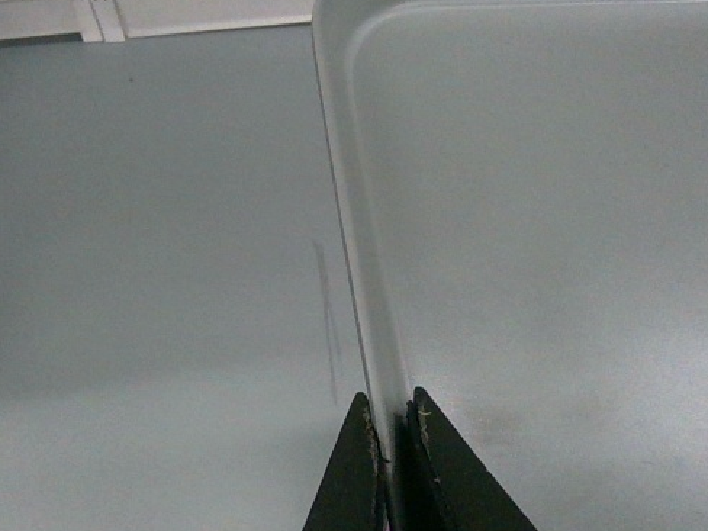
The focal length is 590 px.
[request] From the camera's point of view, is the surface at (x=588, y=498) more than 20 cm away? Write 1 for yes and 0 for no.
[reply] 0
[request] What distance separates the surface at (x=530, y=494) from the surface at (x=373, y=424)?
[reply] Roughly 3.4 cm
[request] Give the depth of the surface at (x=585, y=54) relative to the camera.
[reply] Roughly 14.9 cm
[request] From the camera, how far is the surface at (x=373, y=424)?
[reply] Roughly 8.5 cm
